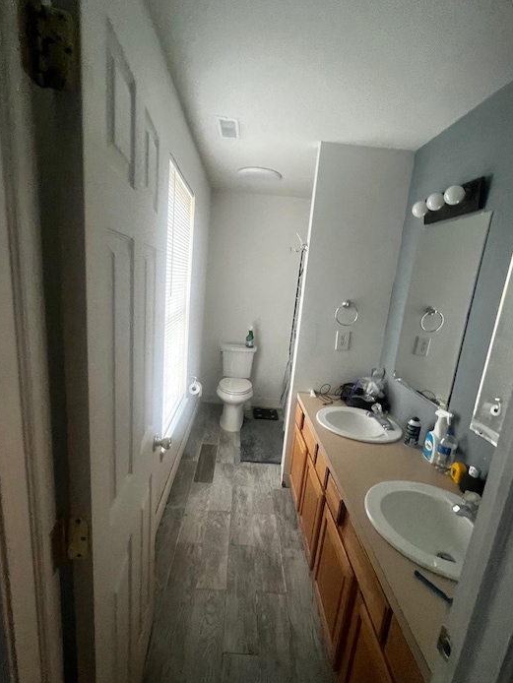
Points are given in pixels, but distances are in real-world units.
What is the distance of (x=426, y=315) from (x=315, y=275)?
72cm

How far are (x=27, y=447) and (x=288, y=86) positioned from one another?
5.50 feet

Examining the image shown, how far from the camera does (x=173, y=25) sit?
44.7 inches

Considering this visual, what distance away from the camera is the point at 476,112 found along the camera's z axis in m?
1.52

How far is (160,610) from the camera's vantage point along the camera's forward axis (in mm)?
1439

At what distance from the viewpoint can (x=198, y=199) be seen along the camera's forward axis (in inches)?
102

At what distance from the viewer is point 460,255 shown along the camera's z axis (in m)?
1.58

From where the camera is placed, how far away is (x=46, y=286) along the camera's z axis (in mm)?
523

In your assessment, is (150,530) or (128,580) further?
(150,530)

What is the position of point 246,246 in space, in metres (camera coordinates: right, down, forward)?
(-0.12, -1.02, 3.52)

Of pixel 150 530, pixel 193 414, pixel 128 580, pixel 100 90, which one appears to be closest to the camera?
pixel 100 90

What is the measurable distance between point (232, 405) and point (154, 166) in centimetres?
251

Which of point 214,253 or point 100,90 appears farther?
point 214,253

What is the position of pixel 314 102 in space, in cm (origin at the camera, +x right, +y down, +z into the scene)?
(27, -113, 158)

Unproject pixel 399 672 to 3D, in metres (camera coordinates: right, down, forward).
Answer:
(0.36, 0.85, 0.78)

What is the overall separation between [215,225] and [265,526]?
288cm

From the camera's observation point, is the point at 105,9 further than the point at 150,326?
No

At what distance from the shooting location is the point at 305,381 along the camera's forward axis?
7.50ft

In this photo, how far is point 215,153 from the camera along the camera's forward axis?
2.36m

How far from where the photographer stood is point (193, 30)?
45.5 inches

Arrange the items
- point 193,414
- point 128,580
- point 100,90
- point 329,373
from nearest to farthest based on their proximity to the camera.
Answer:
point 100,90 → point 128,580 → point 329,373 → point 193,414

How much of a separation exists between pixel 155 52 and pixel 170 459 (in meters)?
2.13

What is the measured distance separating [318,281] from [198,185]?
1.26 metres
